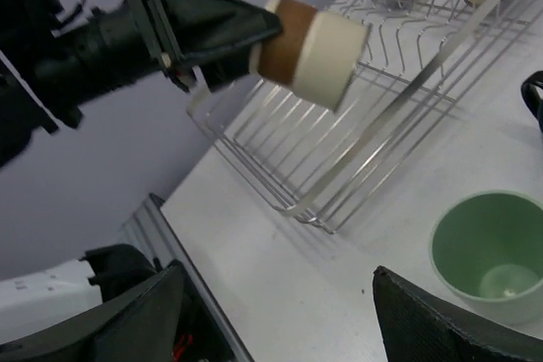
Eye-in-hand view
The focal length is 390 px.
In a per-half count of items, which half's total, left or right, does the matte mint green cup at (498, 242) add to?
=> right
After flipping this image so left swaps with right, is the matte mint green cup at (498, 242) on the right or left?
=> left
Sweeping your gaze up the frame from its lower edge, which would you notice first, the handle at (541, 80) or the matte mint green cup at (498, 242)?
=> the matte mint green cup
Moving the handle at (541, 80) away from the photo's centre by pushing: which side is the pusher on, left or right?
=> left
